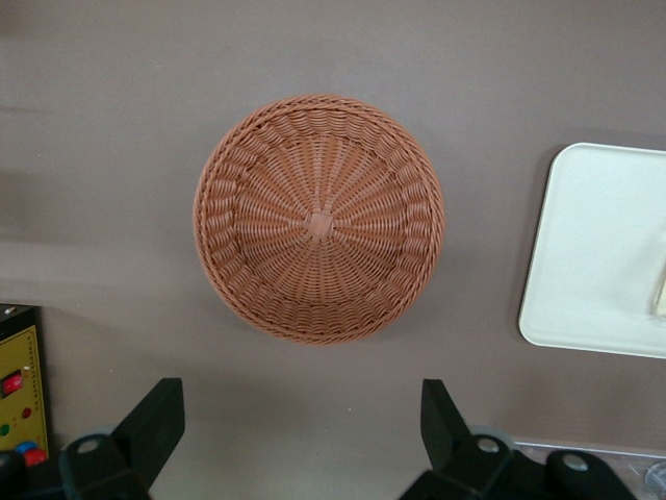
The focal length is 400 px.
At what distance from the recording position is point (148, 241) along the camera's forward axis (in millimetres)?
539

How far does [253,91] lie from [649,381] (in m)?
0.662

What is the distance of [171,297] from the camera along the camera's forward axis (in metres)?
0.555

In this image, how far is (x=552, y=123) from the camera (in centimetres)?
49.3

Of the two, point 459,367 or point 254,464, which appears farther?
point 254,464

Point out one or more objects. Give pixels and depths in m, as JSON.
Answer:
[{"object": "tray", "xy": [599, 250], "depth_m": 0.522}]

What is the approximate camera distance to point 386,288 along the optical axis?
516 millimetres

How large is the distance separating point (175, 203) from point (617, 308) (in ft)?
1.983

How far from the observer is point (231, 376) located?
22.77 inches

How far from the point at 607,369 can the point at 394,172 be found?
0.407m

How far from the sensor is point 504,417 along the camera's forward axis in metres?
0.580

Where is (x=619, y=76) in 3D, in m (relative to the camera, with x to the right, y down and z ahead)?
(0.339, -0.214, 0.479)

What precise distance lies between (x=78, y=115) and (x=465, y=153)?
49.0 centimetres

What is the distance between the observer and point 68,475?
94mm

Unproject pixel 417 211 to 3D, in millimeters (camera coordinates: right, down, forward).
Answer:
(99, -52, 487)

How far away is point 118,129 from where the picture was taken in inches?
20.03

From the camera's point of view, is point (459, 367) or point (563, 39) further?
point (459, 367)

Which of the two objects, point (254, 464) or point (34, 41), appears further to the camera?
point (254, 464)
